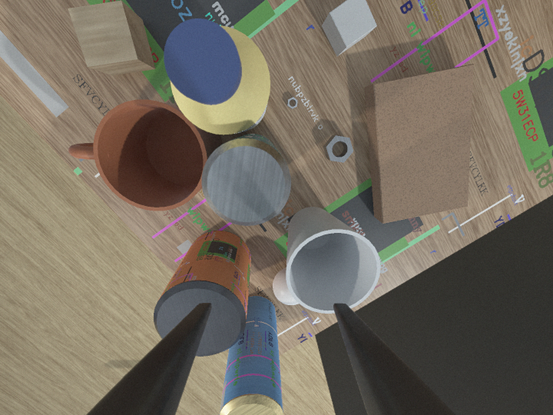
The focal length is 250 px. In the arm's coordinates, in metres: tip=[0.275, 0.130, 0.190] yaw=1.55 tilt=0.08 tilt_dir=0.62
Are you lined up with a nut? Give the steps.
Nut: at (344, 153)
Spot straight below the gripper: (266, 214)
Gap right in the image ~ 0.083 m
Gap up in the image ~ 0.071 m
Image right, in the arm's axes = (cos(yaw), sin(yaw)) = (cos(1.55), sin(1.55)) = (0.021, 1.000)
Image up, in the arm's axes = (-sin(yaw), cos(yaw)) = (-1.000, 0.021)
Move = gap right * image right + gap up * image up = 0.083 * (0.021, 1.000) + 0.071 * (-1.000, 0.021) = (-0.069, 0.084) m
Target = tip + move = (0.275, 0.130) + (-0.069, 0.084) = (0.206, 0.214) m
Distance to move = sqrt((-0.069)**2 + 0.084**2) = 0.109 m
Lined up (within 0.02 m)? 0.109 >= 0.02, so no
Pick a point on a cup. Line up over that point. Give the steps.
Cup: at (328, 262)
Spot straight below the gripper: (266, 214)
Gap right in the image ~ 0.067 m
Gap up in the image ~ -0.044 m
Image right, in the arm's axes = (cos(yaw), sin(yaw)) = (cos(1.55), sin(1.55)) = (0.021, 1.000)
Image up, in the arm's axes = (-sin(yaw), cos(yaw)) = (-1.000, 0.021)
Move = gap right * image right + gap up * image up = 0.067 * (0.021, 1.000) + (-0.044) * (-1.000, 0.021) = (0.045, 0.066) m
Target = tip + move = (0.275, 0.130) + (0.045, 0.066) = (0.320, 0.196) m
Distance to move = sqrt(0.045**2 + 0.066**2) = 0.080 m
Lined up already (within 0.02 m)? 0.080 >= 0.02, so no
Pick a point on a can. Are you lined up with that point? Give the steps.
Can: at (210, 282)
Spot straight below the gripper: (266, 214)
Gap right in the image ~ -0.046 m
Gap up in the image ~ -0.019 m
Image right, in the arm's axes = (cos(yaw), sin(yaw)) = (cos(1.55), sin(1.55)) = (0.021, 1.000)
Image up, in the arm's axes = (-sin(yaw), cos(yaw)) = (-1.000, 0.021)
Move = gap right * image right + gap up * image up = -0.046 * (0.021, 1.000) + (-0.019) * (-1.000, 0.021) = (0.018, -0.046) m
Target = tip + move = (0.275, 0.130) + (0.018, -0.046) = (0.293, 0.084) m
Distance to move = sqrt(0.018**2 + (-0.046)**2) = 0.049 m
Lined up (within 0.02 m)? 0.049 >= 0.02, so no
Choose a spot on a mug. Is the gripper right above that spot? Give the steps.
Mug: at (150, 154)
Spot straight below the gripper: (266, 214)
Gap right in the image ~ -0.121 m
Gap up in the image ~ 0.067 m
Image right, in the arm's axes = (cos(yaw), sin(yaw)) = (cos(1.55), sin(1.55)) = (0.021, 1.000)
Image up, in the arm's axes = (-sin(yaw), cos(yaw)) = (-1.000, 0.021)
Move = gap right * image right + gap up * image up = -0.121 * (0.021, 1.000) + 0.067 * (-1.000, 0.021) = (-0.070, -0.120) m
Target = tip + move = (0.275, 0.130) + (-0.070, -0.120) = (0.205, 0.010) m
Distance to move = sqrt((-0.070)**2 + (-0.120)**2) = 0.139 m
Lined up (within 0.02 m)? 0.139 >= 0.02, so no
